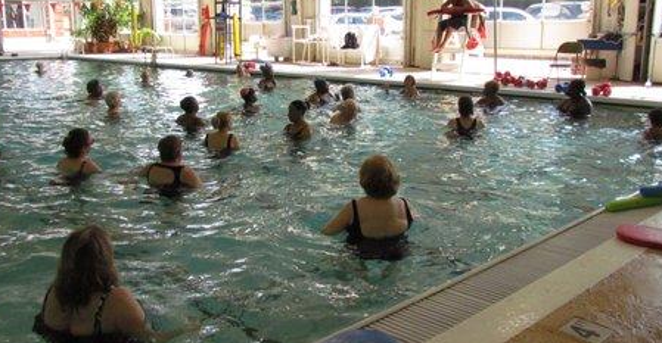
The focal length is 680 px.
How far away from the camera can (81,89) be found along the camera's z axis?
14.7 metres

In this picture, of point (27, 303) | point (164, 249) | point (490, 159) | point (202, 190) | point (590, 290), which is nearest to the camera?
point (590, 290)

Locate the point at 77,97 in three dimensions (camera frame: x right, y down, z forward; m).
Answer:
(-4.97, -1.45, 13.11)

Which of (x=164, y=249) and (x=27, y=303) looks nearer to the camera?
(x=27, y=303)

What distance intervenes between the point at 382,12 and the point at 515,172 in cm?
1282

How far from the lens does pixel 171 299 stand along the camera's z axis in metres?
4.02

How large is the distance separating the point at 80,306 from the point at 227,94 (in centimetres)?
1061

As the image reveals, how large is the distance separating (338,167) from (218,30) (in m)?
13.3

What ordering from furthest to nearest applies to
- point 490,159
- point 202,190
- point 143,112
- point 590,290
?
point 143,112 > point 490,159 > point 202,190 > point 590,290

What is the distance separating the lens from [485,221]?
5503 mm

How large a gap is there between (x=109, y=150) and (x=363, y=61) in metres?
10.4

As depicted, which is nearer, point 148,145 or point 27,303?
point 27,303

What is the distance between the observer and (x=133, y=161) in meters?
7.70

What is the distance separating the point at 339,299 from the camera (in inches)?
157

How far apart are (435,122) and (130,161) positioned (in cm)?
445

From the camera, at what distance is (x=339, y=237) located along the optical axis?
4825 mm

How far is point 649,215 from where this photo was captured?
4681 millimetres

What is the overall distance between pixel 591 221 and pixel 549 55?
13.0 metres

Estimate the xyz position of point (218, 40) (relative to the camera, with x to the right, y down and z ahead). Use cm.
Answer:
(-335, -392, 2011)

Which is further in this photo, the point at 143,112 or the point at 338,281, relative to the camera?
the point at 143,112

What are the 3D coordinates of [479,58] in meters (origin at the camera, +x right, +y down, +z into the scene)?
(3.90, -2.98, 17.88)

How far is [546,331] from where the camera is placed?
114 inches

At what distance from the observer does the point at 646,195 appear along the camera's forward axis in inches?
195
